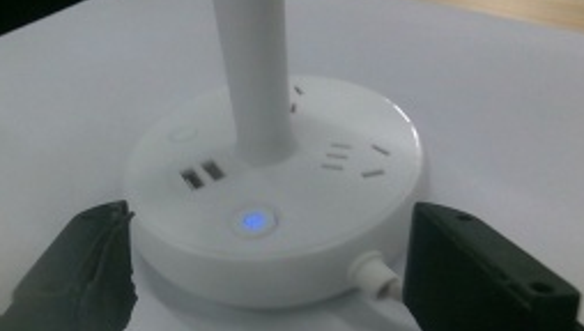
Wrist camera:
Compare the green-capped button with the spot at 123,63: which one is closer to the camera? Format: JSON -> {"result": null}
